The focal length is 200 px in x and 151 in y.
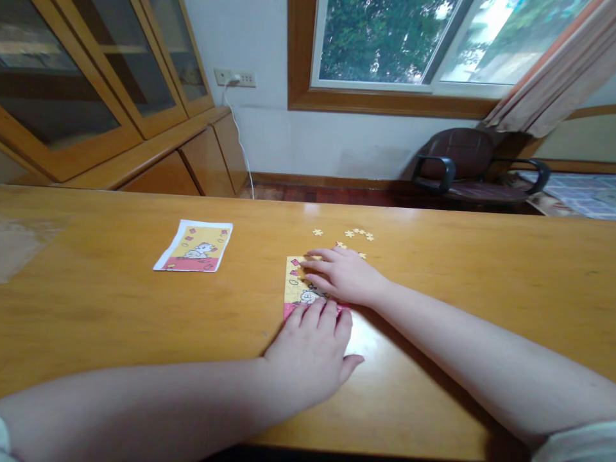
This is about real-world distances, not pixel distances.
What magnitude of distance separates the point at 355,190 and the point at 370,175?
0.794 feet

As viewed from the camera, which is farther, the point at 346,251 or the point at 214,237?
the point at 214,237

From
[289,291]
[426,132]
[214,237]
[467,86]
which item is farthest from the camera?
[426,132]

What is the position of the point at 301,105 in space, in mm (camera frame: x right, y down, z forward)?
(-47, -1092, 1306)

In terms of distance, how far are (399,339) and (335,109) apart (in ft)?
5.393

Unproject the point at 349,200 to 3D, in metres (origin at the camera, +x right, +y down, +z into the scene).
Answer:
(0.373, -0.374, 1.864)

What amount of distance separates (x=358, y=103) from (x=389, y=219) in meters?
1.334

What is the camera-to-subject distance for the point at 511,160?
4.884 ft

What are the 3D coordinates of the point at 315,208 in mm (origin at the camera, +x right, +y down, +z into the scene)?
(18, -76, 512)

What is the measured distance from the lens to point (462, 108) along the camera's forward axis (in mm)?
1322

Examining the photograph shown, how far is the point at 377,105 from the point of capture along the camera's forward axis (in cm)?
132.0

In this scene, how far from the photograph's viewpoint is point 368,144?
1533 millimetres

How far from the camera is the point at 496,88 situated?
4.018 ft

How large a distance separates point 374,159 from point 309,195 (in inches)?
25.35

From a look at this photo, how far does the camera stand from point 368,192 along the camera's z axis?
1910mm

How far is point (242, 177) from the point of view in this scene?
1644mm

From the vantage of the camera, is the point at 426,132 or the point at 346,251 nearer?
the point at 346,251

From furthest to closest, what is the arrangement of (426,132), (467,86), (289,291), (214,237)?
1. (426,132)
2. (467,86)
3. (214,237)
4. (289,291)

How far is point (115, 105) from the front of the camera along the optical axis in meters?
0.626

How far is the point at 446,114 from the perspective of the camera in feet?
4.518

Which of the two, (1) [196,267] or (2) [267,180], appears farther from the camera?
(2) [267,180]

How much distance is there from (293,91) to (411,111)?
791 millimetres

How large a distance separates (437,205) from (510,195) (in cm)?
45.1
